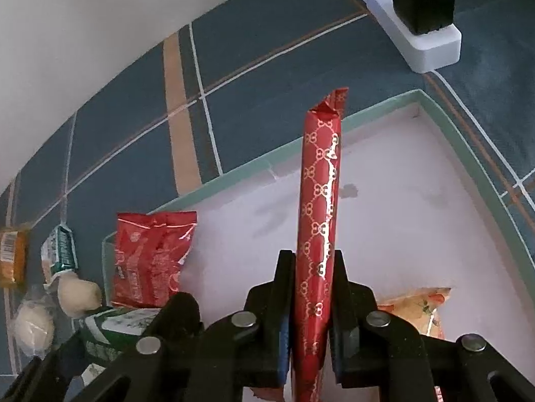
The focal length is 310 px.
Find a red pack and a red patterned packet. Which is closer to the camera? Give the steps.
Red pack: pixel (152, 244), depth ≈ 20.5 cm
Red patterned packet: pixel (324, 120), depth ≈ 9.1 cm
Compare the depths: 9.1 < 20.5
Closer to the camera: red patterned packet
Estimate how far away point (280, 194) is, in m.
0.232
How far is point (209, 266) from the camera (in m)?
0.224
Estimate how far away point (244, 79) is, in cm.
29.6
